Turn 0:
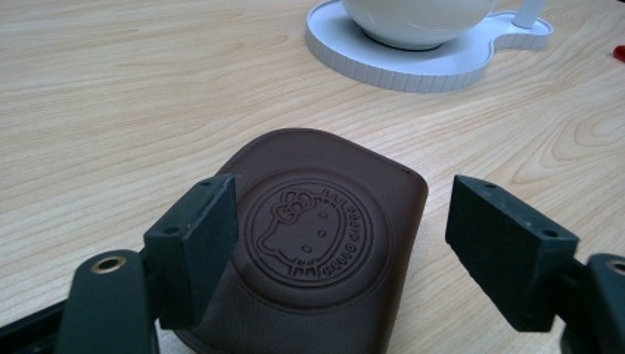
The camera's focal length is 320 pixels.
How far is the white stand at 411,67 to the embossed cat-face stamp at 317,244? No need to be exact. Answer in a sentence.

The vector from the white stand at 411,67 to the embossed cat-face stamp at 317,244 has a length of 0.18 metres.

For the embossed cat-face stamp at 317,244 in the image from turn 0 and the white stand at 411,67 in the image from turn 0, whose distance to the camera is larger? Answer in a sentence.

Looking at the embossed cat-face stamp at 317,244 in the image from turn 0 and the white stand at 411,67 in the image from turn 0, the one further back is the white stand.

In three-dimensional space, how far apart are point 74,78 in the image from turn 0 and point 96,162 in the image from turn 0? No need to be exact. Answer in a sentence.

In the real scene, point 74,78 in the image from turn 0 and point 96,162 in the image from turn 0 are separated by 0.09 metres, point to point.

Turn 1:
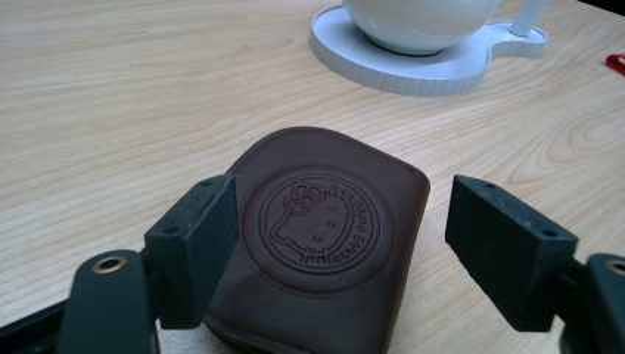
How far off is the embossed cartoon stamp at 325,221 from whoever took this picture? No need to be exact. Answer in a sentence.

The camera sees the embossed cartoon stamp at 325,221 at a depth of 0.13 metres.

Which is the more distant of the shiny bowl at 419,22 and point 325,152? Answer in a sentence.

Between the shiny bowl at 419,22 and point 325,152, the object deeper in the scene is the shiny bowl at 419,22.

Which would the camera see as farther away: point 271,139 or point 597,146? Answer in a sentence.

Between point 271,139 and point 597,146, the object deeper in the scene is point 597,146.

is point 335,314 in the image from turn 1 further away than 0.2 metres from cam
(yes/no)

no

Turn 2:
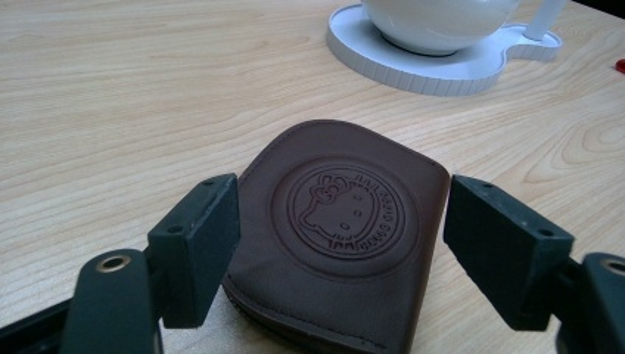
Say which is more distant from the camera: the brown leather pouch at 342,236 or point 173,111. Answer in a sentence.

Of the pair the brown leather pouch at 342,236 and point 173,111, the one farther out is point 173,111.

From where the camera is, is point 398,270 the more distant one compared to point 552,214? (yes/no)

no

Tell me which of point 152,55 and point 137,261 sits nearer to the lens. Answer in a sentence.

Of point 152,55 and point 137,261, the shallower in depth is point 137,261.

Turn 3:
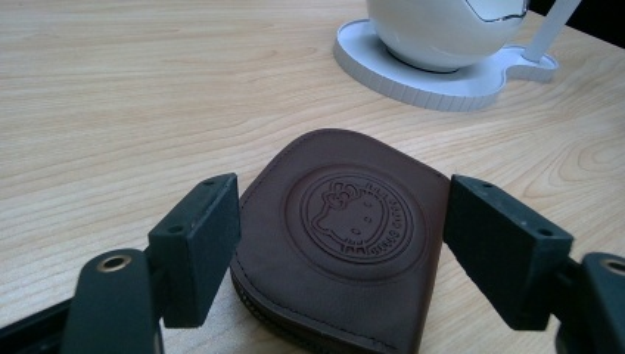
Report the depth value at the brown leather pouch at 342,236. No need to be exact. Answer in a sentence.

The brown leather pouch at 342,236 is at a depth of 0.13 metres.

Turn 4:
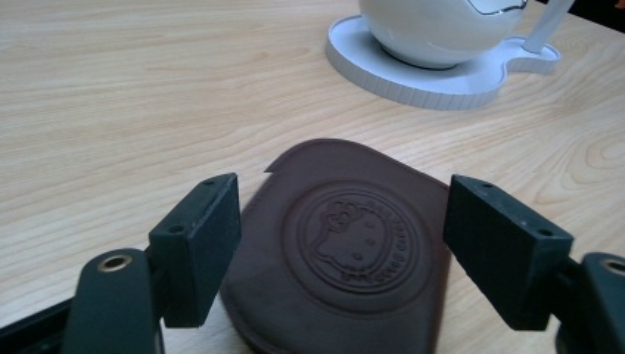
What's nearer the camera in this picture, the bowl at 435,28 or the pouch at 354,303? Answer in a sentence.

Depth-wise, of the bowl at 435,28 and the pouch at 354,303, the nearer is the pouch.

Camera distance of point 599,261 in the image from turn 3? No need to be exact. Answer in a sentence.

Looking through the camera, point 599,261 in the image from turn 3 is about 0.06 metres away.

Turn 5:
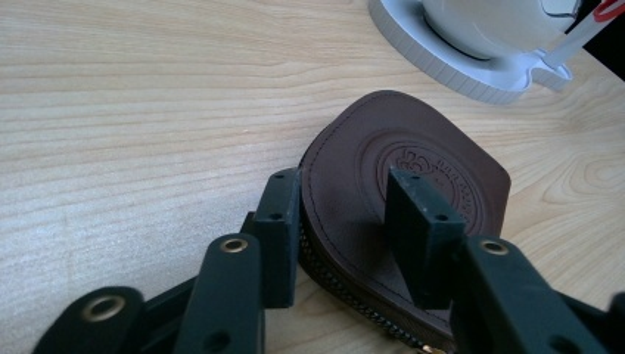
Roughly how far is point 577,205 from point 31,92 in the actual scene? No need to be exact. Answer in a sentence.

Point 31,92 lies at a distance from point 577,205 of about 0.31 metres.

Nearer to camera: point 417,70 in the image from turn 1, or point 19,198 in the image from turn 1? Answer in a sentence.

Of point 417,70 in the image from turn 1 and point 19,198 in the image from turn 1, the lower depth value goes to point 19,198 in the image from turn 1.

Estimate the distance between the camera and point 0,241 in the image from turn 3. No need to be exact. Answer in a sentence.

Relative to the camera, point 0,241 in the image from turn 3 sits at a depth of 0.13 metres.

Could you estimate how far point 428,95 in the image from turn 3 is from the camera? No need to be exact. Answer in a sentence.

The depth of point 428,95 in the image from turn 3 is 0.26 metres.

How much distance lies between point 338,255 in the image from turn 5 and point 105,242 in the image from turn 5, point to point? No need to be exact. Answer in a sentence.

The vector from point 338,255 in the image from turn 5 to point 105,242 in the image from turn 5 has a length of 0.07 metres.

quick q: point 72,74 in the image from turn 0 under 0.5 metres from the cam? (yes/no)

yes

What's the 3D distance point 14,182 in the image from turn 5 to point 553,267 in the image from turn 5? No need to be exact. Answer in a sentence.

The distance separating point 14,182 in the image from turn 5 and point 553,267 in the image from turn 5 is roughly 0.24 metres.

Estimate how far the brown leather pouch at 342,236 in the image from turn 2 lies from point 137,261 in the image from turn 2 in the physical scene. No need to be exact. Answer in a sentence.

The segment joining point 137,261 in the image from turn 2 and the brown leather pouch at 342,236 in the image from turn 2 has a length of 0.08 metres.

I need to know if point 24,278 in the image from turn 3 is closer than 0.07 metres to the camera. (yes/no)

no

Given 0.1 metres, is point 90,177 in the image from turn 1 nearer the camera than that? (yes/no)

no

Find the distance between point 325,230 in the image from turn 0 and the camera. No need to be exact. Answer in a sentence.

The picture puts point 325,230 in the image from turn 0 at a depth of 0.12 metres.

